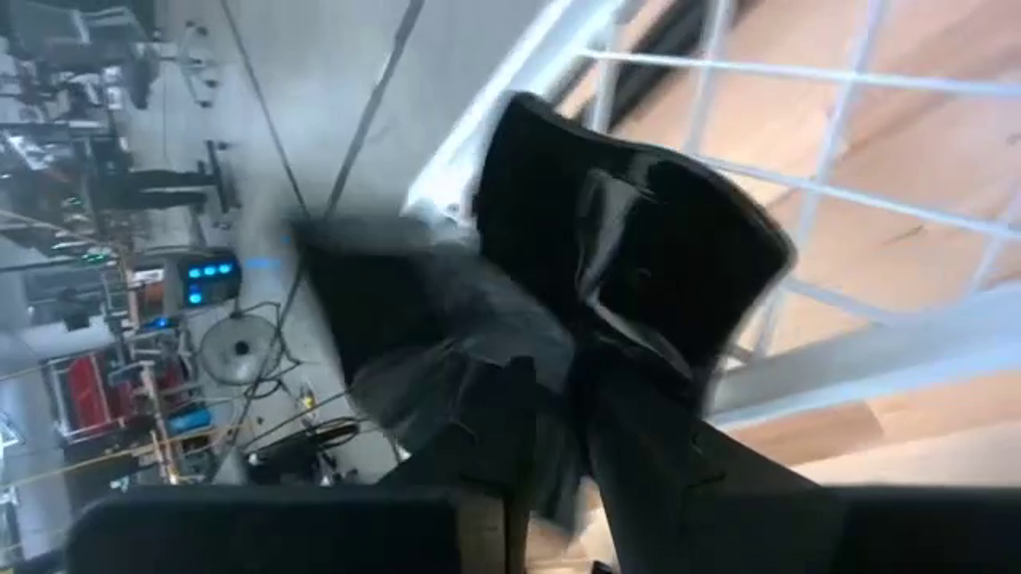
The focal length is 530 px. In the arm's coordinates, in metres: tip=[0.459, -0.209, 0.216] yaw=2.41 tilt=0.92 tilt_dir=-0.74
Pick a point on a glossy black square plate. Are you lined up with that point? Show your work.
Glossy black square plate: at (640, 254)
Going straight down, the gripper lands at: (913, 237)
Gap right in the image: about 0.005 m, ignoring height (the point only appears left of the landing spot because of the viewpoint)
Gap up in the image: about 0.026 m, ignoring height (the point only appears below the landing spot because of the viewpoint)
Image right, in the arm's axes = (cos(yaw), sin(yaw)) = (cos(2.41), sin(2.41)) = (-0.744, 0.668)
Image up, in the arm's axes = (-sin(yaw), cos(yaw)) = (-0.668, -0.744)
Move = gap right * image right + gap up * image up = 0.005 * (-0.744, 0.668) + 0.026 * (-0.668, -0.744) = (-0.021, -0.016) m
Target = tip + move = (0.459, -0.209) + (-0.021, -0.016) = (0.438, -0.225) m
Length of the move = sqrt((-0.021)^2 + (-0.016)^2) = 0.026 m
Lined up (within 0.02 m)? 0.026 >= 0.02, so no
